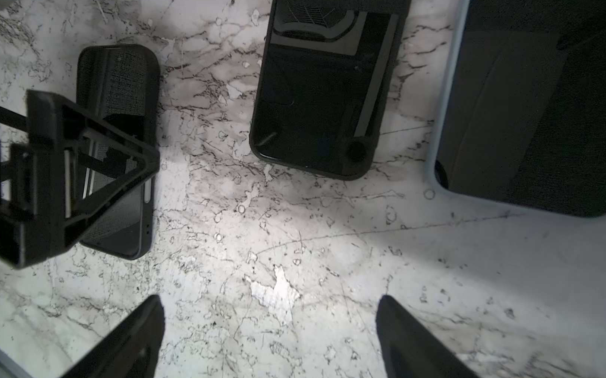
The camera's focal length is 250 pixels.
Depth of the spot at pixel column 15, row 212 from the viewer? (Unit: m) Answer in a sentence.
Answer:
The distance between the camera and the spot at pixel column 15, row 212 comes out to 0.091 meters.
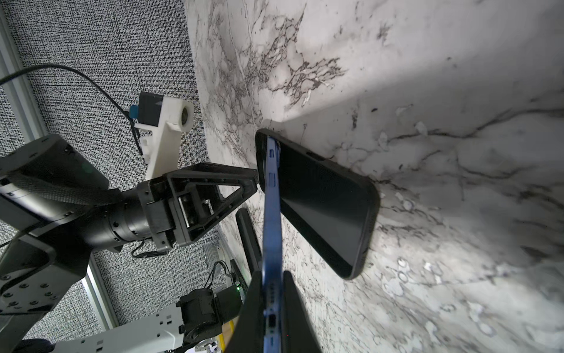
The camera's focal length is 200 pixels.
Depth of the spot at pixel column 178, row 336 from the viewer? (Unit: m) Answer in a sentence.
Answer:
The distance between the camera and the spot at pixel column 178, row 336 comes out to 0.381 meters.
